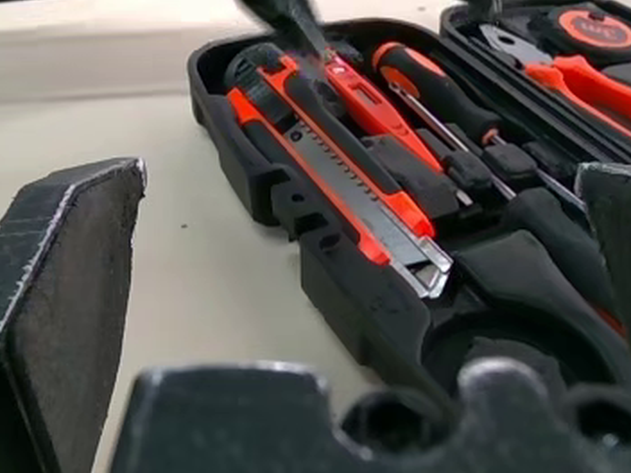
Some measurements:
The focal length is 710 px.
Q1. Does point (52,432) or the utility knife located at (334,172) sit farther from the camera?
(A) the utility knife located at (334,172) (B) point (52,432)
A1. A

Q2. Does point (370,111) appear closer to the camera than point (302,357) in this picture?
(A) No (B) Yes
A2. A

Q3. Point (337,378) or point (29,246), farther from camera?
(A) point (337,378) (B) point (29,246)
A3. A

Q4. How much distance lies between the utility knife located at (334,172) and point (117,149), point to point?
(A) 5.6 cm (B) 19.4 cm (C) 10.5 cm
A4. C

Q5. Given point (458,298) and point (117,149), return the one farther from the camera.
(A) point (117,149) (B) point (458,298)
A5. A

